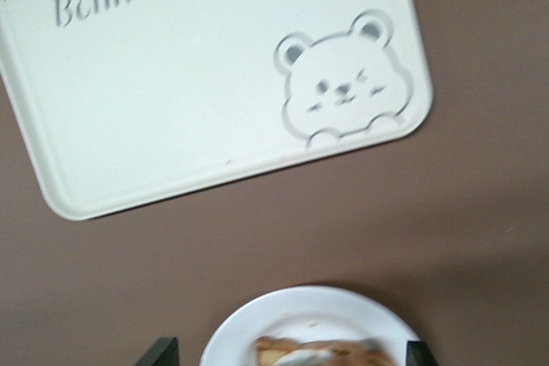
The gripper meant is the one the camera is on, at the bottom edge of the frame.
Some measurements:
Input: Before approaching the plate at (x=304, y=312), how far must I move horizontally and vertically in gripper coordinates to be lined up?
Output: 3 millimeters left; 58 millimeters down
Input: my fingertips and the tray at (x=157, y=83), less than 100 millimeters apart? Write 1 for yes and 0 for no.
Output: 0
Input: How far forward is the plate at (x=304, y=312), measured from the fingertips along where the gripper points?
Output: 188 millimeters
